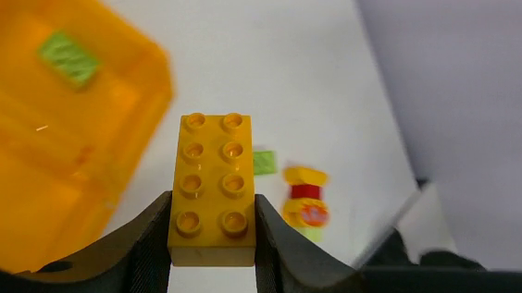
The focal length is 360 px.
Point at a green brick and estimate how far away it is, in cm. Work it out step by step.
Position in the image: (59, 51)
Edge pixels: (57, 72), (80, 47)
Span in pixels = sqrt((80 - 57)^2 + (72 - 47)^2) = 34 px
True span ≈ 3.2 cm
Depth = focal length * true span / span in pixels = 360 * 3.2 / 34 = 33.9 cm
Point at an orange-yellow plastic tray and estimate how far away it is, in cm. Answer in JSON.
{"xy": [37, 155], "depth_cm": 26.9}
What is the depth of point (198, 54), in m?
0.451
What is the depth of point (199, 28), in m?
0.458
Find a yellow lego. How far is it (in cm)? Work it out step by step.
Position in the image: (212, 232)
Edge pixels: (173, 189), (254, 189)
Span in pixels = 254 - 173 = 81 px
True span ≈ 3.1 cm
Depth = focal length * true span / span in pixels = 360 * 3.1 / 81 = 13.8 cm
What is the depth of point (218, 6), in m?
0.484
